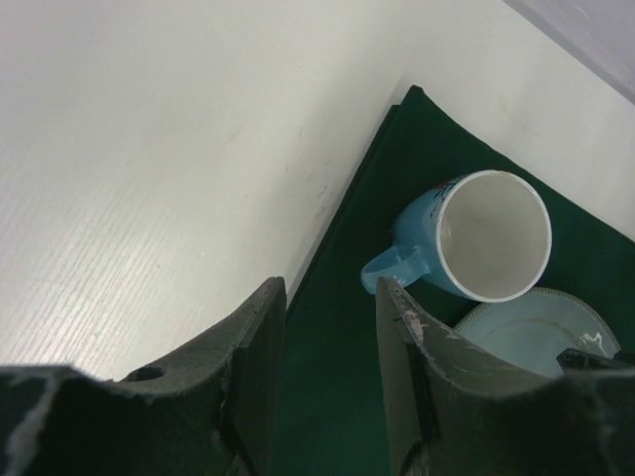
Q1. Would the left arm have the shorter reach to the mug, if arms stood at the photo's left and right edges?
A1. no

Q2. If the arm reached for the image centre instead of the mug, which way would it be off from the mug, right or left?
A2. left

